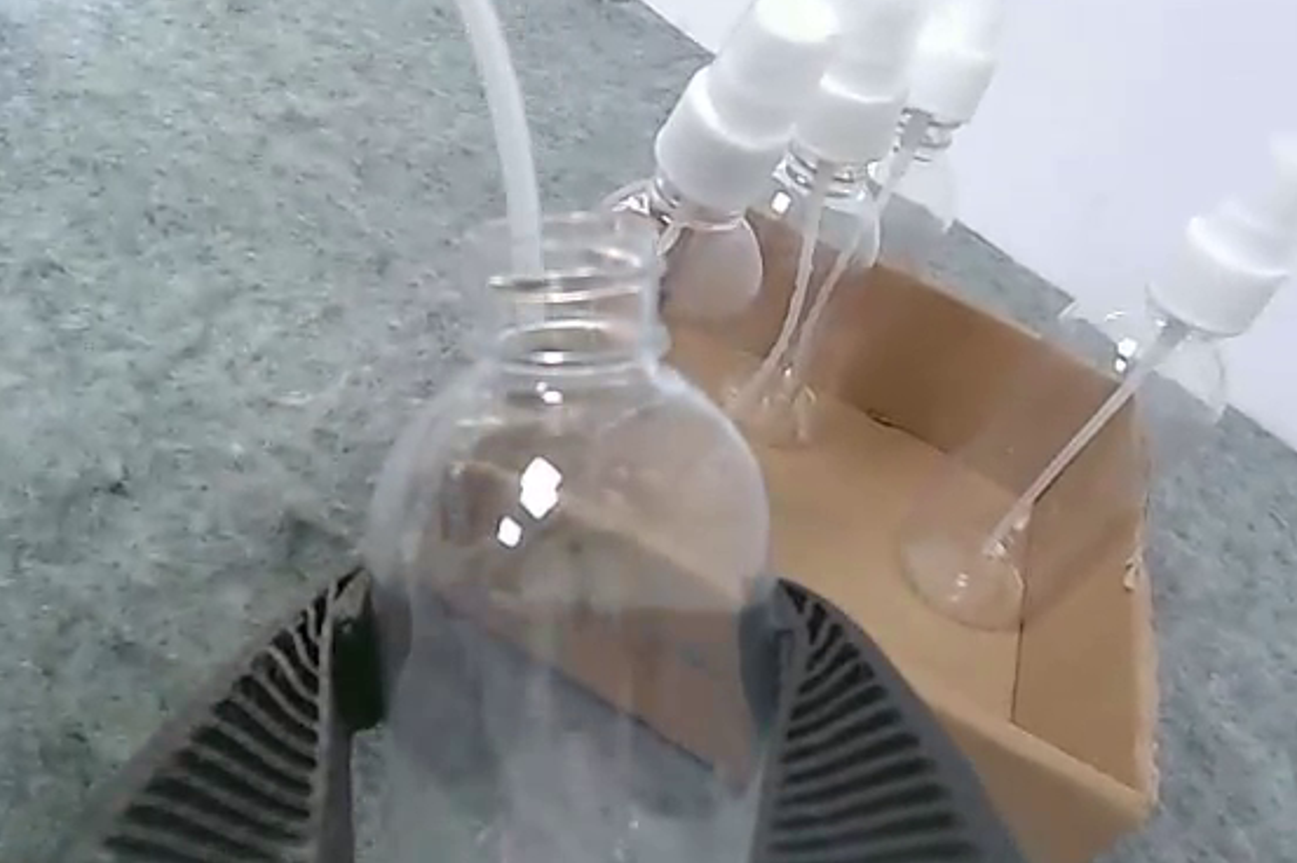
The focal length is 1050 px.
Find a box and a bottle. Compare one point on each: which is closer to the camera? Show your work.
Box: pixel (1049, 707), depth: about 25.9 cm
Bottle: pixel (571, 542), depth: about 11.4 cm
Compare the depths: 11.4 < 25.9
Closer to the camera: bottle
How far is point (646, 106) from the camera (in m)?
0.460
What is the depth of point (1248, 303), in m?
0.220
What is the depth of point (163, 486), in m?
0.247
